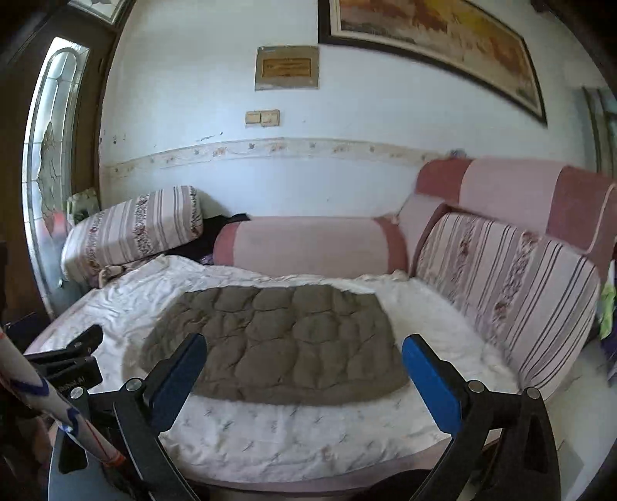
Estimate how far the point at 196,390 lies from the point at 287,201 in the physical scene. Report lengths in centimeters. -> 97.0 cm
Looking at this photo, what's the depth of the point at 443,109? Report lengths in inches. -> 38.0 in
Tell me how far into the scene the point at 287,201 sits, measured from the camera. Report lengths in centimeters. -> 115.1 cm
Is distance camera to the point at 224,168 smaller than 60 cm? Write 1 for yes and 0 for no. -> 0
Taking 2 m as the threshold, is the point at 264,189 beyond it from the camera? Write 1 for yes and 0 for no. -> 0
